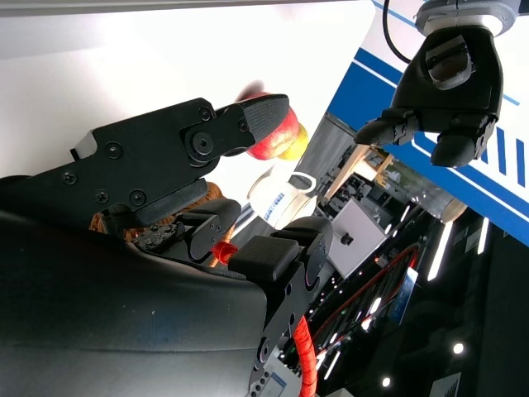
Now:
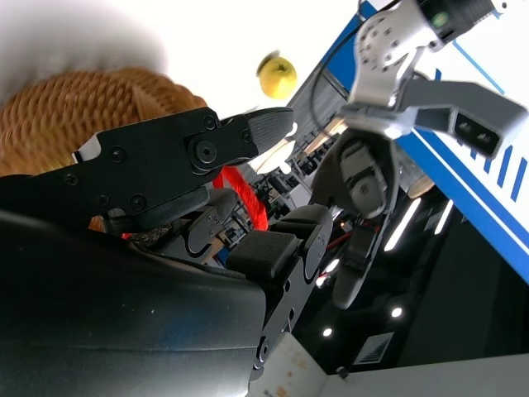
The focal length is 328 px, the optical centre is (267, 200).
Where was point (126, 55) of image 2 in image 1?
hidden
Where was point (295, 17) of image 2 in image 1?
[295, 79]
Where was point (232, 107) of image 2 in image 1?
[248, 175]
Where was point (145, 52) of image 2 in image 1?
hidden
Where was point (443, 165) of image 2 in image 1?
[472, 186]
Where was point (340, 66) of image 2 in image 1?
[344, 109]
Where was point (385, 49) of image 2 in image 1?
moved
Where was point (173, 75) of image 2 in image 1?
hidden
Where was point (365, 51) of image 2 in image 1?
moved
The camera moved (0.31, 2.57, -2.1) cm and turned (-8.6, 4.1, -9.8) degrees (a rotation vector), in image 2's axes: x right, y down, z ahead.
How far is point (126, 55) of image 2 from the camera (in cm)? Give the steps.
Same point in image 1: hidden, so can't triangulate
Depth by eye ~ 28.4 cm
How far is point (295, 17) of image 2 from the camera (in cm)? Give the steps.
Same point in image 1: (295, 79)
Lens distortion: small
With the camera's turn undone = (295, 79) rotated by (8.6, -4.1, 9.8) degrees = (298, 26)
Disparity in y = 26 - 17 = 9 px, too small to triangulate
Depth by eye ~ 46.7 cm
